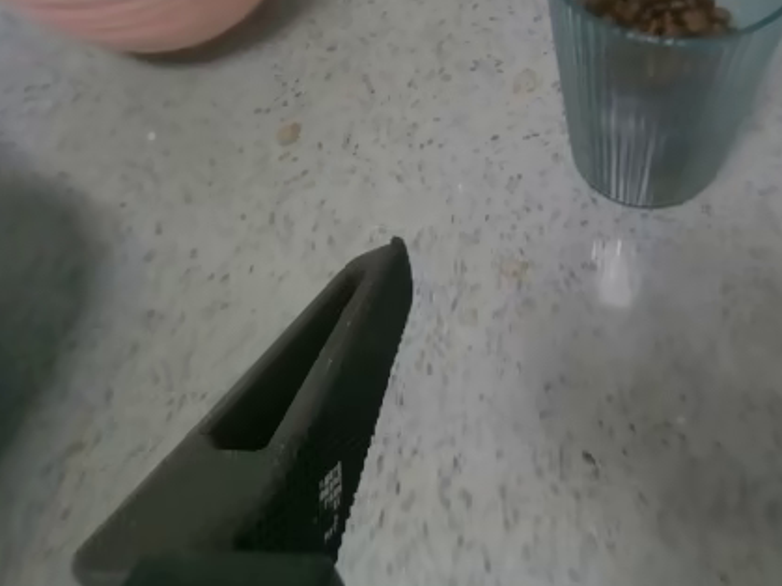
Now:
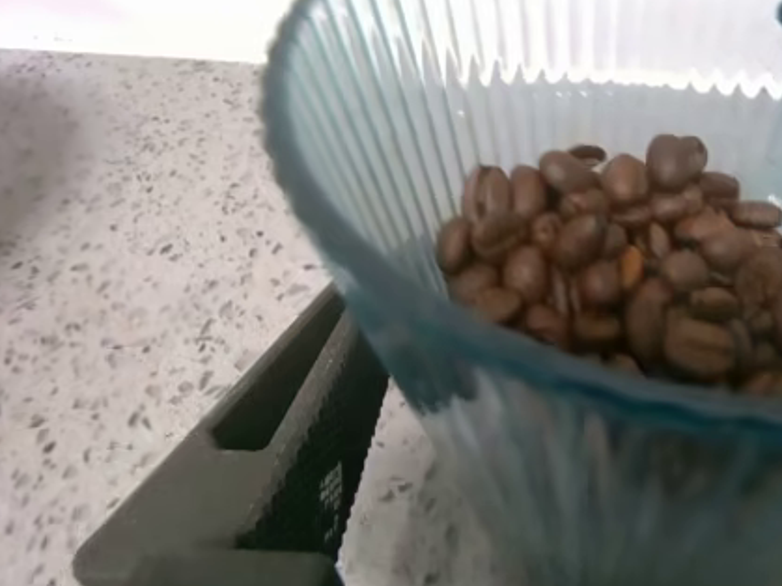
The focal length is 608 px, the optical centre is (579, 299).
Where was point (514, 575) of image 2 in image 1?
[580, 177]
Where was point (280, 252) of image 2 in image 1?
[477, 8]
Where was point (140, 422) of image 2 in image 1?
[412, 86]
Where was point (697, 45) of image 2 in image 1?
out of view
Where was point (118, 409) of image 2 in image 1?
[401, 79]
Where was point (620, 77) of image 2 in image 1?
out of view
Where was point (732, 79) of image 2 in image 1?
out of view
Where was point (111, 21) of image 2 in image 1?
out of view
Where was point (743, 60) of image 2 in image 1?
out of view
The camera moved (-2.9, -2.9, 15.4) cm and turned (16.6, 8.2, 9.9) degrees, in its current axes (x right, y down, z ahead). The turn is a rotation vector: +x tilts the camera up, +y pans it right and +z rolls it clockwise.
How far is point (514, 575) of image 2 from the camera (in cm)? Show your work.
Match in image 1: (580, 177)
Lens distortion: small
Without the rotation = (580, 177) rotated by (-16.6, -8.2, -9.9) degrees = (487, 363)
Shift in y = 363 − 575 = -212 px
Pixels from centre = 363 − 299 = 64 px
Depth = (focal length × move down − pixels from centre × move ahead) ÷ shift = (608 × (-2.9) − 64 × 15.4) ÷ (-212) = (-1763.2 − 985.6) ÷ (-212) = -2748.8 ÷ (-212) = 13.0 cm
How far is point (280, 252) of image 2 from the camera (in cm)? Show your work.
Match in image 1: (477, 8)
Lens distortion: small
Without the rotation = (477, 8) rotated by (-16.6, -8.2, -9.9) degrees = (365, 223)
Shift in x = 365 − 280 = 85 px
Pixels from centre = 365 − 579 = -214 px
Depth = (focal length × move right − pixels from centre × move ahead) ÷ shift = (608 × (-2.9) − (-214) × 15.4) ÷ 85 = (-1763.2 − (-3295.6)) ÷ 85 = 1532.4 ÷ 85 = 18.0 cm
